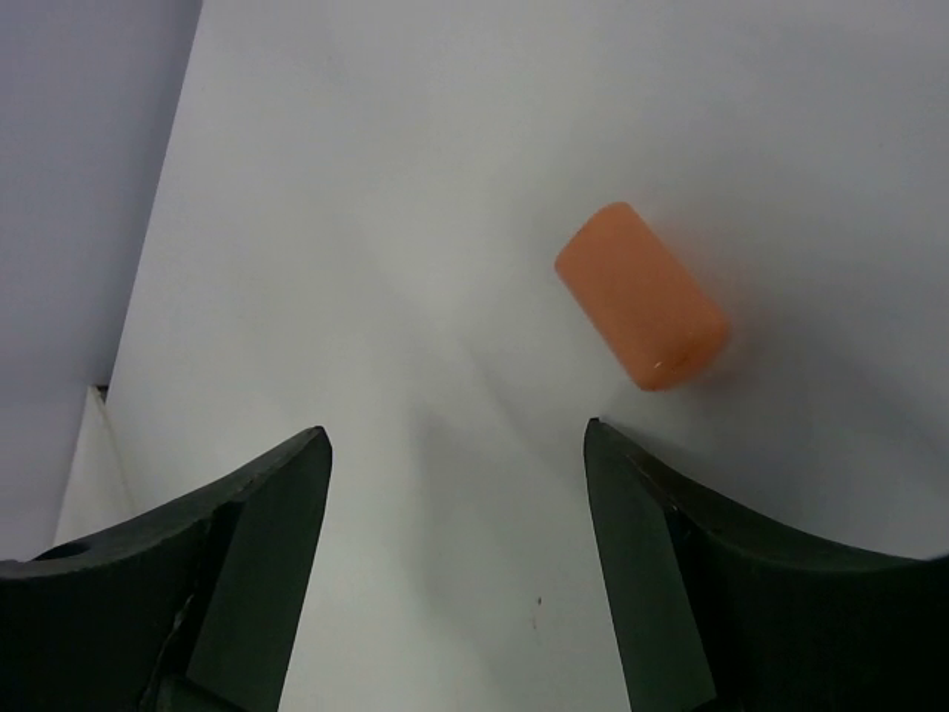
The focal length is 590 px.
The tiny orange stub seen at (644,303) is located 0.06m from the end effector's fingertips.
